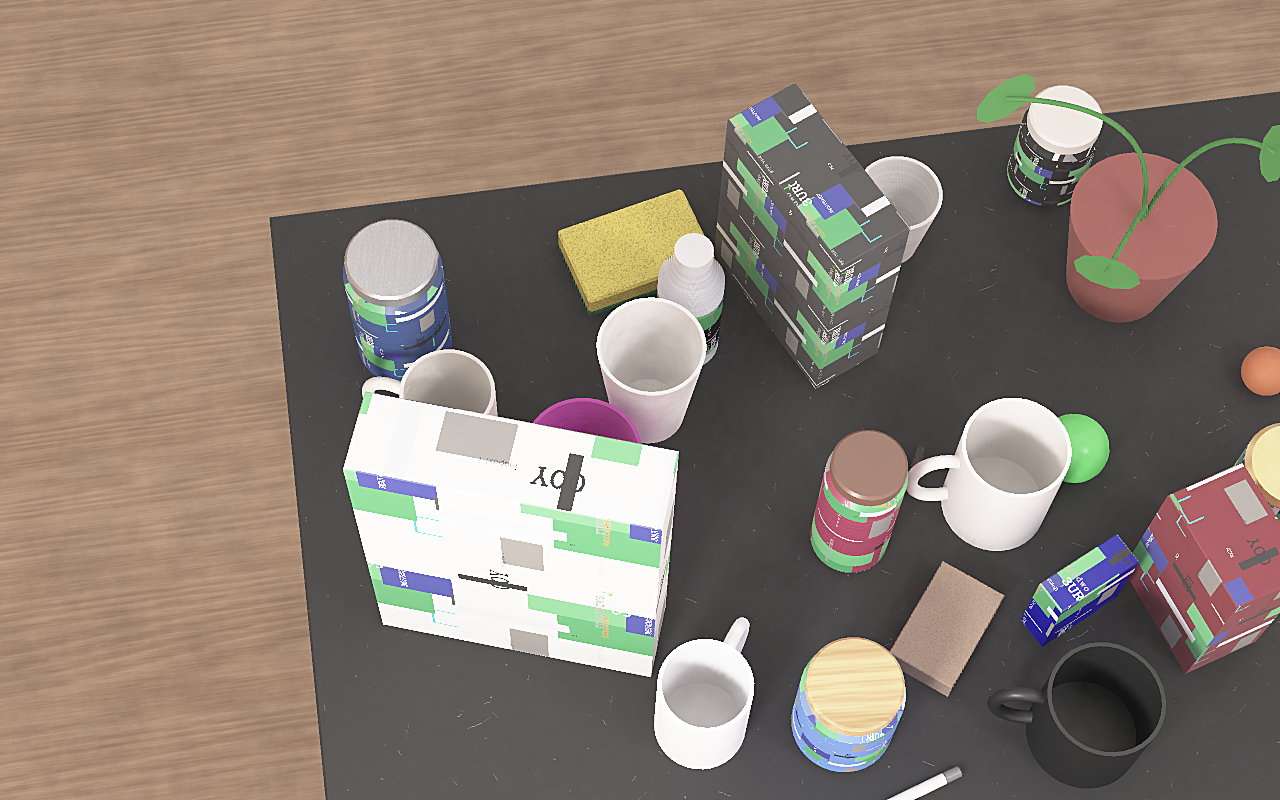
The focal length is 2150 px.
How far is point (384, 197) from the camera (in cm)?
264.1
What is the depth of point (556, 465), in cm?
138.8
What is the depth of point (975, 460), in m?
1.716
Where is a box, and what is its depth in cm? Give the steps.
Pixel: (513, 531)
Edge pixels: (352, 504), (668, 564)
Span in pixels = √((668 - 352)² + (564 - 504)²) = 322 px
True span ≈ 21.5 cm
Distance = focal length × true span / span in pixels = 2150 × 21.5 / 322 = 143.6 cm
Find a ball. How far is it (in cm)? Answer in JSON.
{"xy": [1262, 371], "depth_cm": 172.0}
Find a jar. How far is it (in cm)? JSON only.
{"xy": [1054, 147], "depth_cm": 174.3}
